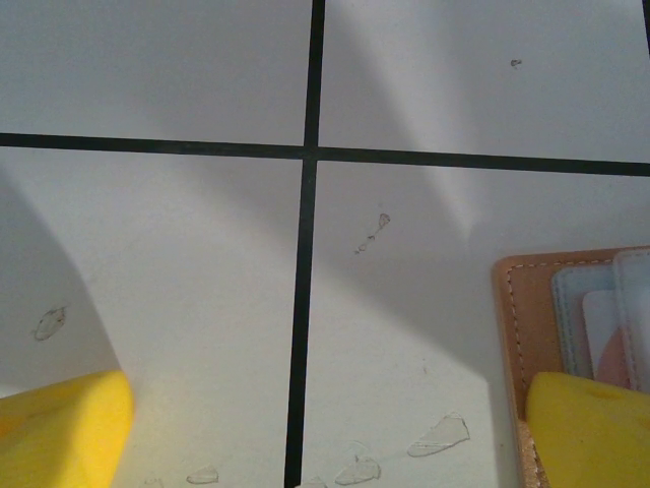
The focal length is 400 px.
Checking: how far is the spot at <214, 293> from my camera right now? 0.101 m
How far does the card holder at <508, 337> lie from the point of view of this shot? 0.097 m
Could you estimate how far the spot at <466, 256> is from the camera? 0.104 m
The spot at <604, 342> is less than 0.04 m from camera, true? no
